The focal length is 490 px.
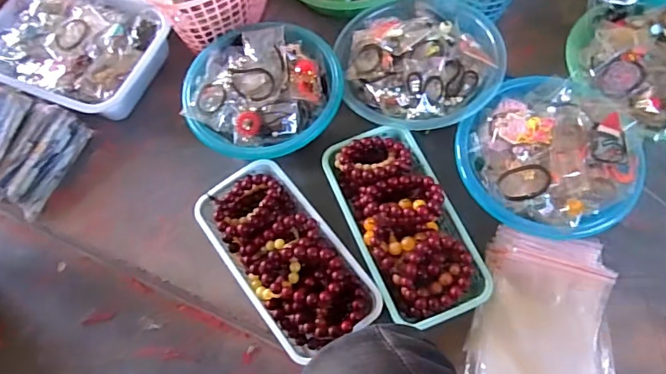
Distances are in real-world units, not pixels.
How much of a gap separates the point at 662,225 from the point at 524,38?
37.6 centimetres

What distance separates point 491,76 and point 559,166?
0.162 meters

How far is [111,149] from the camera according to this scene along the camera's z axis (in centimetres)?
77.5

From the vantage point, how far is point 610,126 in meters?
0.623

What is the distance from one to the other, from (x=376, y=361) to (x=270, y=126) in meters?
0.379

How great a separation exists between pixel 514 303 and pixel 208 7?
55.7cm

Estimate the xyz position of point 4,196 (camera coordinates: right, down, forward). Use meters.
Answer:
(-0.472, 0.014, 0.707)

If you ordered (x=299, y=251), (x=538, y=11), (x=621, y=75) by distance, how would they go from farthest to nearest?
1. (x=538, y=11)
2. (x=621, y=75)
3. (x=299, y=251)

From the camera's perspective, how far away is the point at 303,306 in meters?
0.570

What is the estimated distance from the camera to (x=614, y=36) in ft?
2.251

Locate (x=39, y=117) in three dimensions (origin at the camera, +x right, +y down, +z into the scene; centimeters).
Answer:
(-42.1, -9.9, 70.6)

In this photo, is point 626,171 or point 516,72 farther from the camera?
point 516,72

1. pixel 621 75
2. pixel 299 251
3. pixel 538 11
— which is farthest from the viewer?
pixel 538 11

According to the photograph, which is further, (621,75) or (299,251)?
(621,75)

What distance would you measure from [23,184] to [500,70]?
27.08 inches

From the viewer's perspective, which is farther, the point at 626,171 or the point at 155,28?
the point at 155,28

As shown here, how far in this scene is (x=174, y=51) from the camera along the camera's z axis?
32.67 inches

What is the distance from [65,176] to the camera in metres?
0.738

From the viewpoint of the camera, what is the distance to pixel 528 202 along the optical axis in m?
0.607

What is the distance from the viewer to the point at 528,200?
0.606 meters

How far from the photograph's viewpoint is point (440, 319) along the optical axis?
1.942 ft

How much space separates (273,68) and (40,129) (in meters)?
0.347

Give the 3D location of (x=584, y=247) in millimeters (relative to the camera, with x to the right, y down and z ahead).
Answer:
(313, 76, 612)
